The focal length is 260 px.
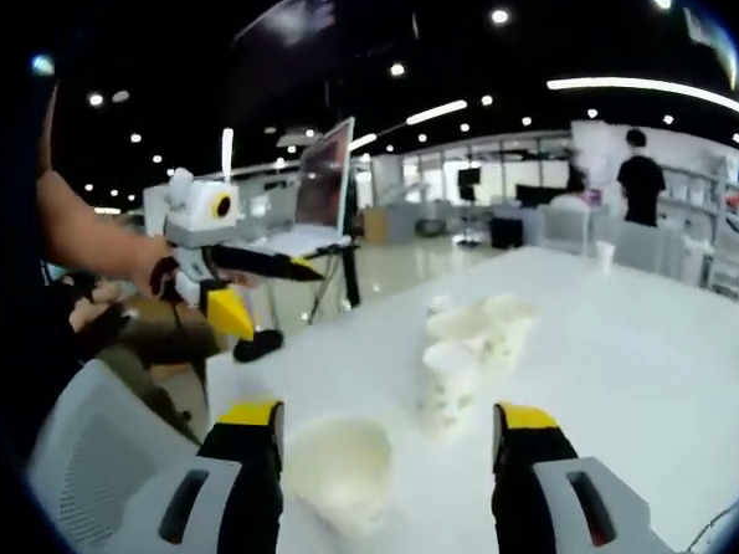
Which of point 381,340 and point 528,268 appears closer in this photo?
point 381,340

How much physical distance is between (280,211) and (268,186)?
649 millimetres

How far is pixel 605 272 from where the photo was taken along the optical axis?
608 millimetres

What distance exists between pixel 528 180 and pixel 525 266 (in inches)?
202.72

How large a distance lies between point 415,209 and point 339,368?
5374 mm

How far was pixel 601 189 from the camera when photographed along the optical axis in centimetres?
190.6

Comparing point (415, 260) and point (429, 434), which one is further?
point (415, 260)

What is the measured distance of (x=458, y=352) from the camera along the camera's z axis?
0.240m

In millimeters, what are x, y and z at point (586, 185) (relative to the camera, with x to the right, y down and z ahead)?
(2321, -1037, 1998)

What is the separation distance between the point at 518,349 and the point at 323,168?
53.2cm

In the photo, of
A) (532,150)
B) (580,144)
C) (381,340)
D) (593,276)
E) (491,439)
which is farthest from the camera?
(532,150)

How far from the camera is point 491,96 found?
2964 mm

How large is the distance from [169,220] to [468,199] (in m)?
4.771

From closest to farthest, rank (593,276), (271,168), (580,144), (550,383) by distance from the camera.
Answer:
(550,383) < (593,276) < (580,144) < (271,168)

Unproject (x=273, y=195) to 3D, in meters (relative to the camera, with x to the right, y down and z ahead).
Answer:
(-2.138, -1.818, 5.406)

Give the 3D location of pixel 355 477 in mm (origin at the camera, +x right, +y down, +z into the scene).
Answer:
(-10, 119, 124)

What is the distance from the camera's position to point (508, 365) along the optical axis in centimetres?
31.0

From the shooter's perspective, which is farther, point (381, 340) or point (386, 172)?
point (386, 172)

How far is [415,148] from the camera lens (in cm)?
515.6

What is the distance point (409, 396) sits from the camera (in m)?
0.295

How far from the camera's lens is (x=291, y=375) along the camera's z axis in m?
0.359

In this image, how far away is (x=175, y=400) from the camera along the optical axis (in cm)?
126.6

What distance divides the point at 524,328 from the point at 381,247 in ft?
16.235
